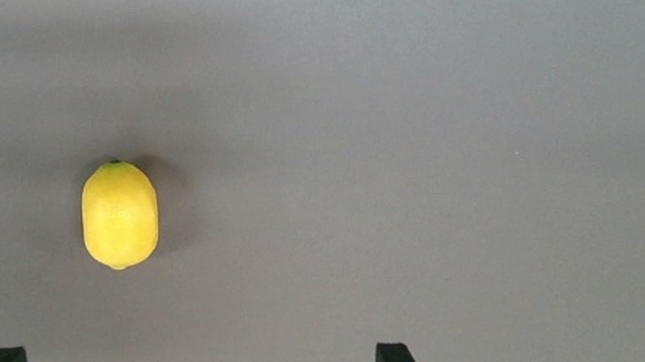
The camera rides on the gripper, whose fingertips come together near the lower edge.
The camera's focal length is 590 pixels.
Question: What's the approach distance from the fingertips to the yellow lemon in centimeters? Roughly is fine.
Answer: 29 centimetres

Question: From the jaws, how far left or right is the yellow lemon in centimeters? Roughly is fine.
Answer: 8 centimetres left

